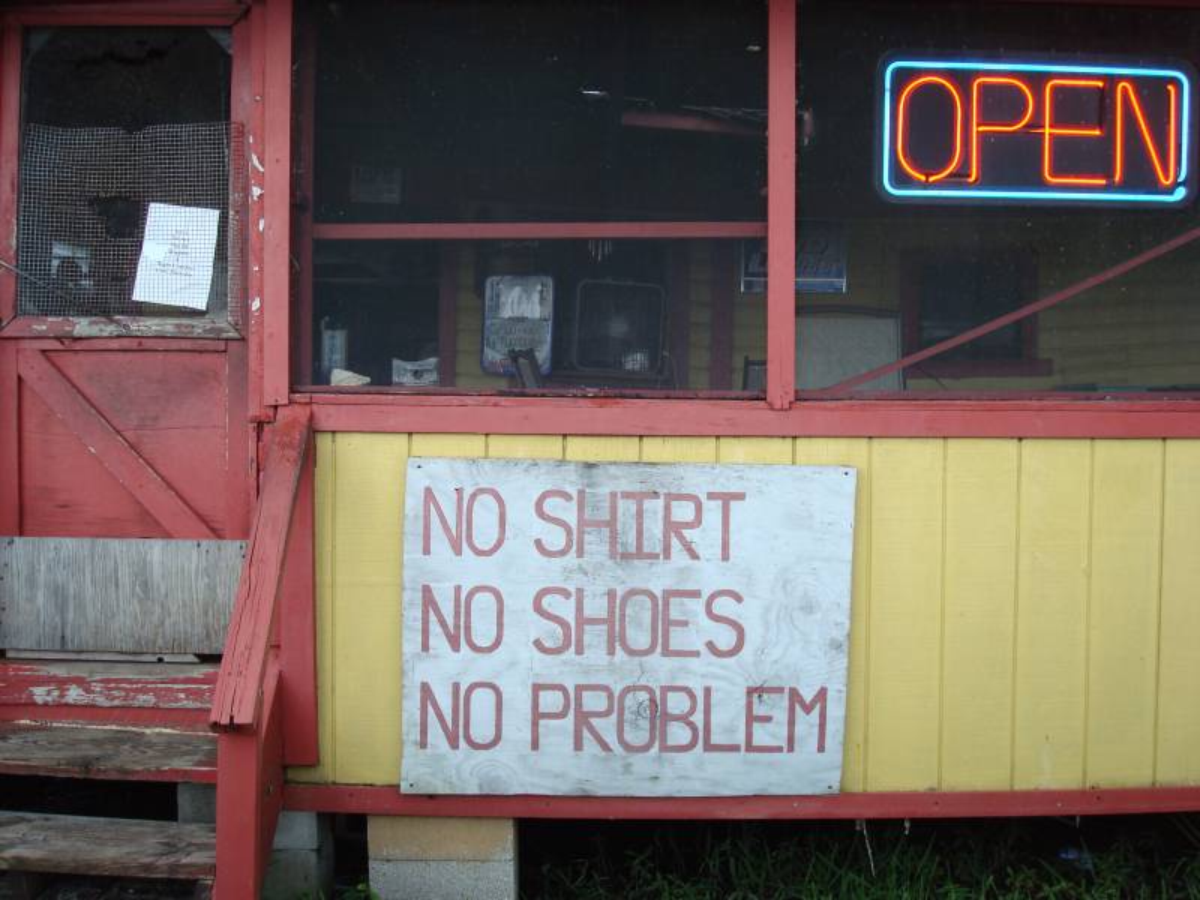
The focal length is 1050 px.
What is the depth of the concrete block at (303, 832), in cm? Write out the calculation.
Edge pixels: (275, 830), (325, 830)
True span ~ 15.1 cm
Span in the image = 325 - 275 = 50 px
Distance = focal length * true span / span in the image = 1050 * 15.1 / 50 = 317.1 cm
